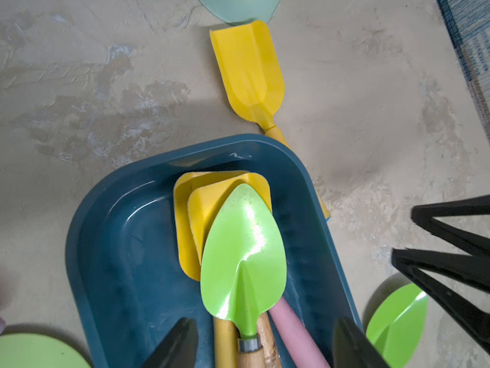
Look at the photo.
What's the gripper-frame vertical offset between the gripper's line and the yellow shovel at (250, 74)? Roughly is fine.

up: 7 centimeters

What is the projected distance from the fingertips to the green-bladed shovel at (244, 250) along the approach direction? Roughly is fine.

9 centimeters

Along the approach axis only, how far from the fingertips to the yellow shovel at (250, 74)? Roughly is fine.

21 centimeters

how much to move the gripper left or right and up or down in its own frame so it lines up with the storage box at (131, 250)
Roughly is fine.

left: 11 centimeters, down: 4 centimeters

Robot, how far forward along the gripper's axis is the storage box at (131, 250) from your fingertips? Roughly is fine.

9 centimeters

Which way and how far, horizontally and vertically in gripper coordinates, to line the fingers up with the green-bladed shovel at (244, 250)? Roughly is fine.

left: 2 centimeters, down: 4 centimeters

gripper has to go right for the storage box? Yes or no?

no

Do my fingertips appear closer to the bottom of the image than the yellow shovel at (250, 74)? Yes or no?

yes

